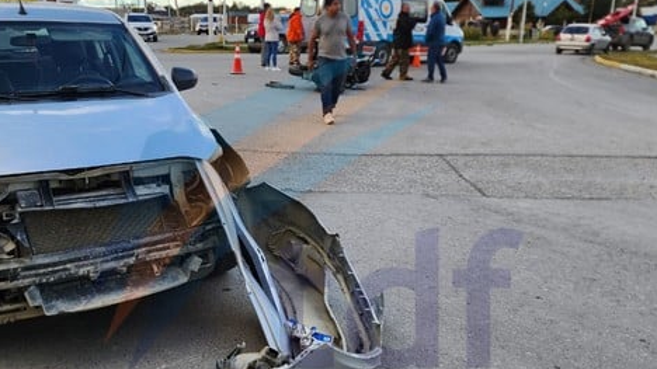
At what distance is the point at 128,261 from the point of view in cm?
314

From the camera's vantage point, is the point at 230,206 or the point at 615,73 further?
the point at 615,73

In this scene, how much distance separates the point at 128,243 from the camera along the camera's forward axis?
3.16 metres

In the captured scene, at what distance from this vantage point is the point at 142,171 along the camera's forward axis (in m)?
3.40

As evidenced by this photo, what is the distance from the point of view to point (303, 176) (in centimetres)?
715

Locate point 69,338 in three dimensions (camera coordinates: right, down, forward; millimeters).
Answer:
(-1446, 862, 3504)

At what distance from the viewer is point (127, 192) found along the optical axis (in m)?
3.34

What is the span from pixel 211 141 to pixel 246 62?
19214mm

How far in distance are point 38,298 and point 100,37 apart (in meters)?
2.55

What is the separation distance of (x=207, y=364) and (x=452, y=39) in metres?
22.2

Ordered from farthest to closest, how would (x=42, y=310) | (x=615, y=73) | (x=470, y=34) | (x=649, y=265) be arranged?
(x=470, y=34) → (x=615, y=73) → (x=649, y=265) → (x=42, y=310)

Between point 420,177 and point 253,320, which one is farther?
point 420,177

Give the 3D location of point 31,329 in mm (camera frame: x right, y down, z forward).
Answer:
(-1702, 828, 3586)

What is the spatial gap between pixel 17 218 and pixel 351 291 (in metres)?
1.68

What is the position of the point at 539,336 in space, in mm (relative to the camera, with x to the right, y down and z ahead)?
(1232, 887, 3826)

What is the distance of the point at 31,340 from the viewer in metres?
3.47

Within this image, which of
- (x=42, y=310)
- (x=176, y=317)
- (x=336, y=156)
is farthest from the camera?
(x=336, y=156)

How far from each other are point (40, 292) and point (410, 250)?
9.43 feet

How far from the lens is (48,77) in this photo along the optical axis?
14.1 ft

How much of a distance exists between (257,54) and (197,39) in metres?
17.6

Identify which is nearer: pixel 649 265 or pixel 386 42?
pixel 649 265

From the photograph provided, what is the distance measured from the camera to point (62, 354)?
3.35 m

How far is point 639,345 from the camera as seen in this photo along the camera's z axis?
3.76 m
